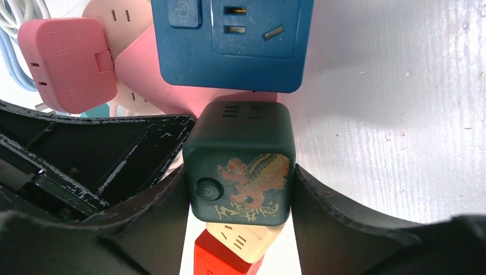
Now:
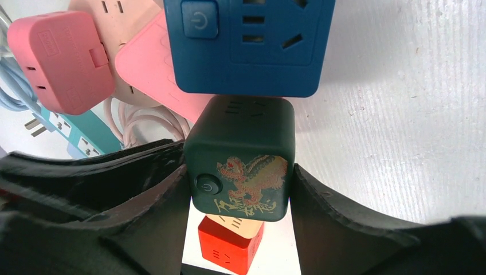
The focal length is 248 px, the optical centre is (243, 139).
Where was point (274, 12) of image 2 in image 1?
moved
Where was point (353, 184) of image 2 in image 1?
hidden
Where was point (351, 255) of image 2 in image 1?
on the gripper
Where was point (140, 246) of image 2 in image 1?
on the gripper
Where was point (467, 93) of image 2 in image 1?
out of view
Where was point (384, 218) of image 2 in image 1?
on the gripper
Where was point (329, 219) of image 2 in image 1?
on the gripper
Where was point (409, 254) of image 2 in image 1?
on the gripper
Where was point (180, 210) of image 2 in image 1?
on the gripper
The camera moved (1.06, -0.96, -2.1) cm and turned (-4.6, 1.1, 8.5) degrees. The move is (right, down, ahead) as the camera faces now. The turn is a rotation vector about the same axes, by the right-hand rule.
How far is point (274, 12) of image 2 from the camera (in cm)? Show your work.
Match in image 1: it moved, so can't triangulate
Estimated depth ≈ 9.7 cm
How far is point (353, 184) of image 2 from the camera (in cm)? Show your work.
Match in image 1: hidden, so can't triangulate
Estimated depth ≈ 22.2 cm
